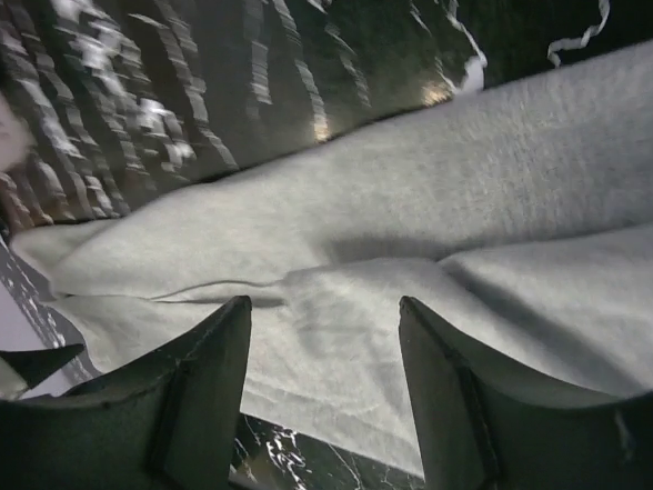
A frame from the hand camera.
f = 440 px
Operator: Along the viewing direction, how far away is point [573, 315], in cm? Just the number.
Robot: 17
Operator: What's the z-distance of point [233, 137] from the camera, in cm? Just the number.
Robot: 24
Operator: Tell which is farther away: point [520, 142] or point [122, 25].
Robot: point [122, 25]
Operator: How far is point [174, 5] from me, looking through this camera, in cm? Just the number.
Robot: 22
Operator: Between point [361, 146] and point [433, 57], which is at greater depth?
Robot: point [361, 146]
